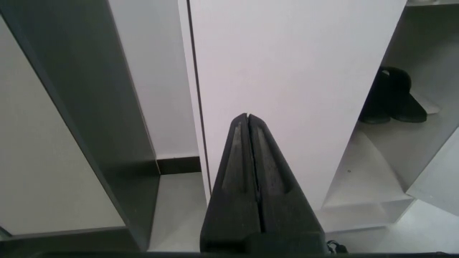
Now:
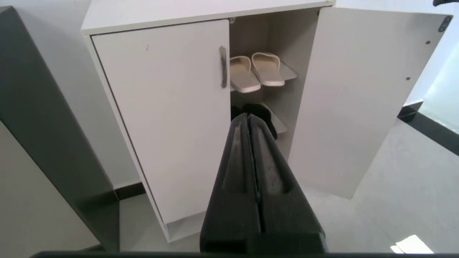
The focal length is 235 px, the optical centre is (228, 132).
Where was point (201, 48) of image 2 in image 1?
out of view
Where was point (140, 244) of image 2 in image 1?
[178, 238]
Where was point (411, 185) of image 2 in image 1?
out of view
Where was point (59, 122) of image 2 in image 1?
[97, 35]
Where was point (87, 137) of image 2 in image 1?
[134, 79]
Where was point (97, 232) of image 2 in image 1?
[123, 211]
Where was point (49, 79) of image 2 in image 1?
out of view
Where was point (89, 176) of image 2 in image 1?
[127, 130]
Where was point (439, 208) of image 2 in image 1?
out of view
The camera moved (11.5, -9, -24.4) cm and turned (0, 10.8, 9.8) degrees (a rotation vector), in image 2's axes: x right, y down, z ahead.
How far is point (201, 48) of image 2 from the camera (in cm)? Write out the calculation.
Match in image 1: out of view, so can't triangulate
Depth by eye ≈ 41.6 cm
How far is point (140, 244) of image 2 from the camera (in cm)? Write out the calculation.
Match in image 1: (178, 238)
Lens distortion: small
Without the rotation = (178, 238) rotated by (0, -10.8, -9.8) degrees = (150, 255)
Parallax in y = 255 - 244 = 11 px
Pixels from centre = 255 - 132 = 123 px
Depth = (focal length · move down - pixels from centre · move ahead) / parallax = (235 · (-9) - 123 · (-24.4)) / 11 = (-2115 - (-3001.2)) / 11 = 886.2 / 11 = 80.6 cm
